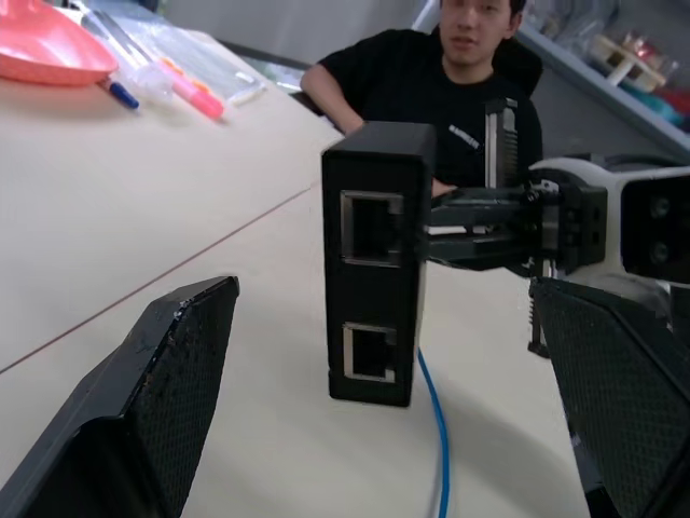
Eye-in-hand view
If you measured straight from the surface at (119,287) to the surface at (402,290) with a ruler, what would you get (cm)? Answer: 23.2 centimetres
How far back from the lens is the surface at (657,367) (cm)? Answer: 6.2 centimetres
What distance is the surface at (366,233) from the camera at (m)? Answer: 0.095 metres
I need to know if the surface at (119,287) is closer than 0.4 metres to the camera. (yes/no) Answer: yes
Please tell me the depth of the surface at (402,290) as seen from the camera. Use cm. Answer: 9.6 centimetres
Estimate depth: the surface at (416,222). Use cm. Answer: 9.2 centimetres
